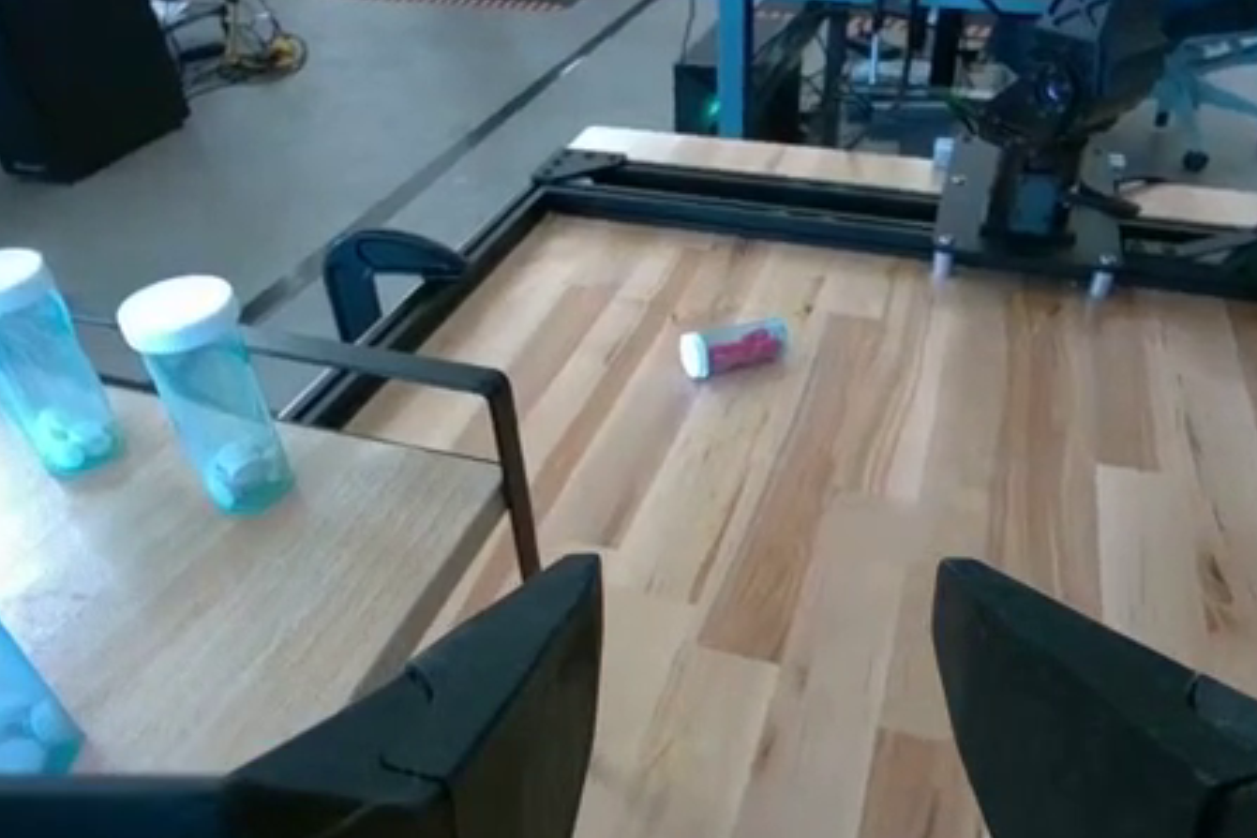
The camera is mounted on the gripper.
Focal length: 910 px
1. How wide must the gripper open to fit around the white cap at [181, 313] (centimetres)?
2.7 cm
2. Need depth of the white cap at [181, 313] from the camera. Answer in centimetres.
22.3 cm
